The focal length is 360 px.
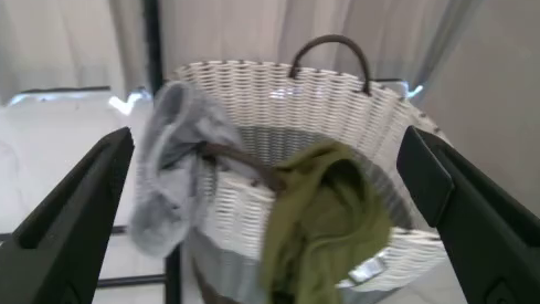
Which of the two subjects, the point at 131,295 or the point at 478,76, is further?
the point at 478,76

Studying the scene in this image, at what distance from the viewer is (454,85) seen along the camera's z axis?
114.3 cm

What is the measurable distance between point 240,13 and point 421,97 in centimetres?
68.5

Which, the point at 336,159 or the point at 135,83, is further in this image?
the point at 135,83

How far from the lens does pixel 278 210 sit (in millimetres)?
395

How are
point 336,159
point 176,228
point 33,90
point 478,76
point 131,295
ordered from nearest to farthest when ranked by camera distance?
point 336,159 < point 176,228 < point 131,295 < point 478,76 < point 33,90

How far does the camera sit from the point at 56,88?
1250 mm

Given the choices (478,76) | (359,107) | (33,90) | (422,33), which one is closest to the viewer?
(359,107)

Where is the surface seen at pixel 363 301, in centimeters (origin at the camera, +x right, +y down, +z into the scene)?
(13.4, 21.7, 53.6)

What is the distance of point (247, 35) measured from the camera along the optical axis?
1293mm

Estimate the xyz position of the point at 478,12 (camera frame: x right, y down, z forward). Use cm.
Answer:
(60.0, -40.3, 108.0)

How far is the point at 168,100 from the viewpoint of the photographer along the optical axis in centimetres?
37.9

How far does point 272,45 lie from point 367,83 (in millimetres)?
787

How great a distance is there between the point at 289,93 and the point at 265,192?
0.307m

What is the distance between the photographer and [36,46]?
3.735 feet

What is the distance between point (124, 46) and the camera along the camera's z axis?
3.743 ft

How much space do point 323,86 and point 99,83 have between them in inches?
38.09

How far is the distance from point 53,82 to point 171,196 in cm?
111.4

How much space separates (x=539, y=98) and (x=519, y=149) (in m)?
0.131

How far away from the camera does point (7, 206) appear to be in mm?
879

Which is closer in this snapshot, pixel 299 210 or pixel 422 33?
pixel 299 210

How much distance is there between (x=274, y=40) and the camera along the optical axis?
132.3 centimetres

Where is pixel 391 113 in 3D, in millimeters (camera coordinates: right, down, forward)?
(201, -65, 620)
